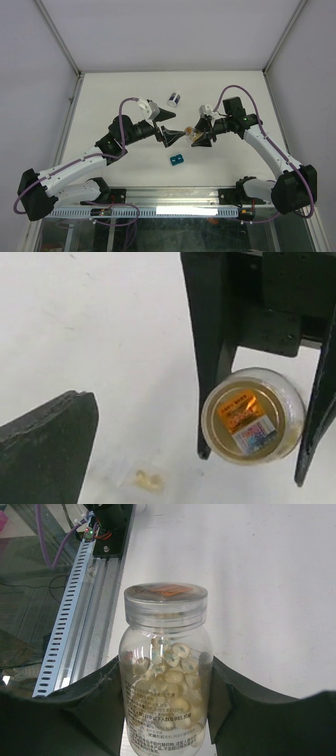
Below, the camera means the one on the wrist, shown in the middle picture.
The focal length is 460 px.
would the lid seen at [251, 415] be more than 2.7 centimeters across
Yes
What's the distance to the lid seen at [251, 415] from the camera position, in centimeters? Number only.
20.4
